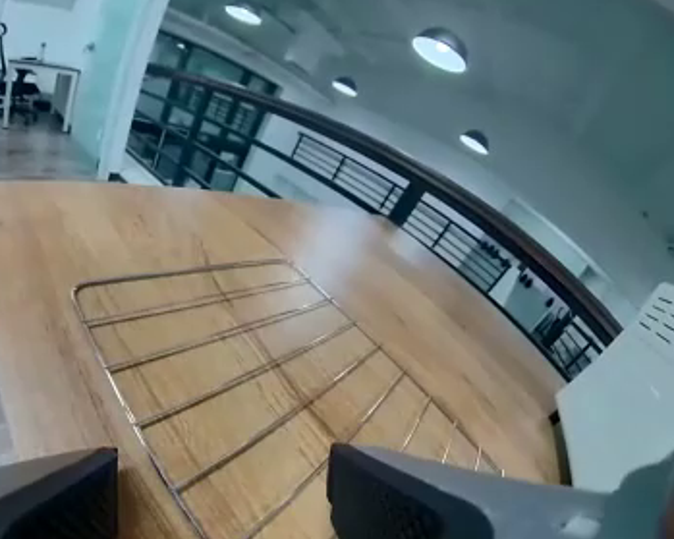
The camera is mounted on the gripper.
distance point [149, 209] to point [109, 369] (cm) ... 19.1
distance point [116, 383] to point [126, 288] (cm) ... 7.2
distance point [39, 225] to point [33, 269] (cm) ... 6.0
